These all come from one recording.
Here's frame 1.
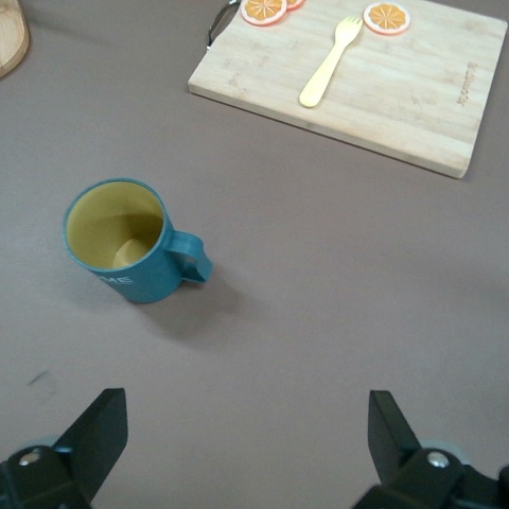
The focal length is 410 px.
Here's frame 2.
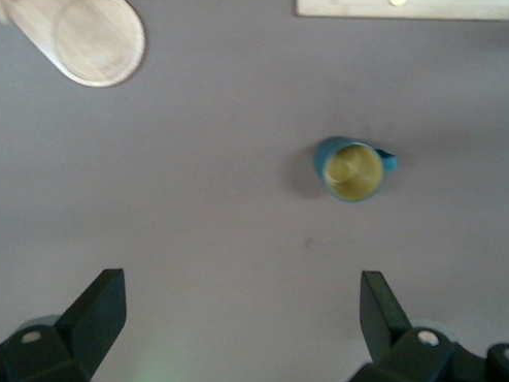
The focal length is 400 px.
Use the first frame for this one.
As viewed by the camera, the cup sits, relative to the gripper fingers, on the left.
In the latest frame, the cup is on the right.
